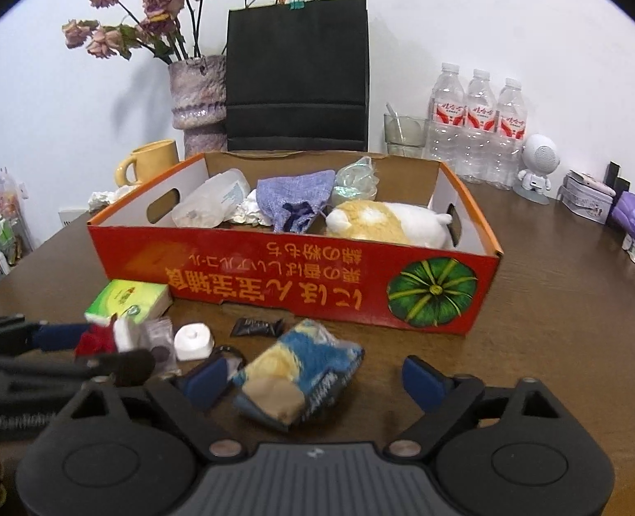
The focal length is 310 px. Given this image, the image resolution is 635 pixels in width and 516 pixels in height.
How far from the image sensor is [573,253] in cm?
32.0

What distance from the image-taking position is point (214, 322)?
220 mm

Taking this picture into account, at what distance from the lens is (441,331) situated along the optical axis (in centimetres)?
20.8

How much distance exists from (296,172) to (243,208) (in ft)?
0.314

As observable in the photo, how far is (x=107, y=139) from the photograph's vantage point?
733 mm

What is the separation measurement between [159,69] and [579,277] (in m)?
0.936

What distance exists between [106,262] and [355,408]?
0.819ft

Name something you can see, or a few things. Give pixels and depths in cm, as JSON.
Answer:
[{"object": "blue-and-yellow packet", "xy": [299, 376], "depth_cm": 15.3}]

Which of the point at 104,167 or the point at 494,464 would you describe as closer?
the point at 494,464

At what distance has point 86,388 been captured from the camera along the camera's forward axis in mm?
65

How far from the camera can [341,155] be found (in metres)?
0.372

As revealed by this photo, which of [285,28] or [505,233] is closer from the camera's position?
[505,233]

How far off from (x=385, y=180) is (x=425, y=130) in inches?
9.22

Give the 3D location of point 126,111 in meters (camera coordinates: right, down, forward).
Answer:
(-0.537, -0.433, 0.674)

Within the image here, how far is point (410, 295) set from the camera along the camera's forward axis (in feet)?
0.631

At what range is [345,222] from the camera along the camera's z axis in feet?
0.797

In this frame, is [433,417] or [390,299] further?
[390,299]

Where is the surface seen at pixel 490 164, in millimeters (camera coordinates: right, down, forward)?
(337, -192, 514)
